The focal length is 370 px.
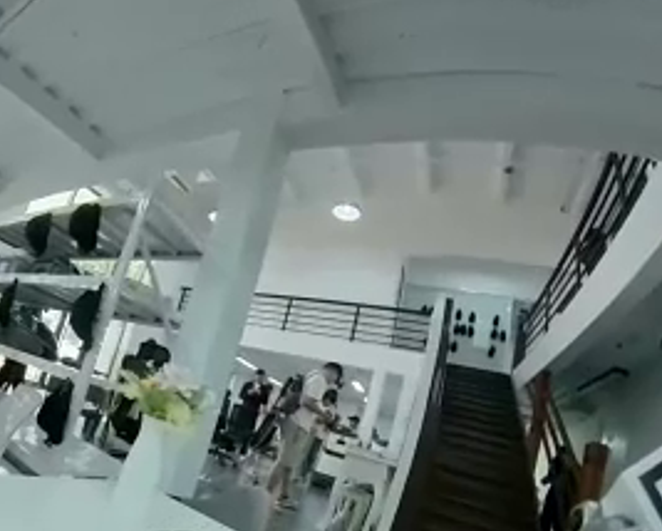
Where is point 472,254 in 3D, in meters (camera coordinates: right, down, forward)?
(2.724, -0.261, 7.799)

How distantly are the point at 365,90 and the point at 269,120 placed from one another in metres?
0.533

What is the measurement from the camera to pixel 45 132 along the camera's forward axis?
2.545 metres

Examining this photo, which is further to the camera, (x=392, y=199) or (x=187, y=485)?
(x=392, y=199)

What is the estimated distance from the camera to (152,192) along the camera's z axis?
1.478 meters

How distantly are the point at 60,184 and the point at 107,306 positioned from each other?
2331 mm

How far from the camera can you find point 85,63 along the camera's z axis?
1980mm

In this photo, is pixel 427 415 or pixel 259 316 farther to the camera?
pixel 259 316

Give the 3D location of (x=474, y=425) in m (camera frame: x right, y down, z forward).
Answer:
(1.987, 1.953, 4.888)

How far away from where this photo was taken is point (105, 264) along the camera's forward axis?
2.144m

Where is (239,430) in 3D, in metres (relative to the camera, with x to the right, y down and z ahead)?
(-1.292, 2.548, 5.356)

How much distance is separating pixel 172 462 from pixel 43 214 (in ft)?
4.798

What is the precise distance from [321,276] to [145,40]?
20.876ft

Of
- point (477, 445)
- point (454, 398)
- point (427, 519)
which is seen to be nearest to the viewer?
point (427, 519)

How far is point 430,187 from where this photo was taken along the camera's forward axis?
8.131 metres

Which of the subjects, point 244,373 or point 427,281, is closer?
point 244,373

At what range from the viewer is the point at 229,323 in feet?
5.560

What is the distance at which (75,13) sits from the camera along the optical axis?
164.8 centimetres

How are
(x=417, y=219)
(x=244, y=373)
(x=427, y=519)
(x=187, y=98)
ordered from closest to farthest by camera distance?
(x=187, y=98) → (x=427, y=519) → (x=244, y=373) → (x=417, y=219)

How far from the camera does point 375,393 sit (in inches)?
260.88

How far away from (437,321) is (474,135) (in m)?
2.343

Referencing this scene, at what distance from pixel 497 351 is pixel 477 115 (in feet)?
24.832

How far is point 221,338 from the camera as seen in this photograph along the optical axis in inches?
64.52
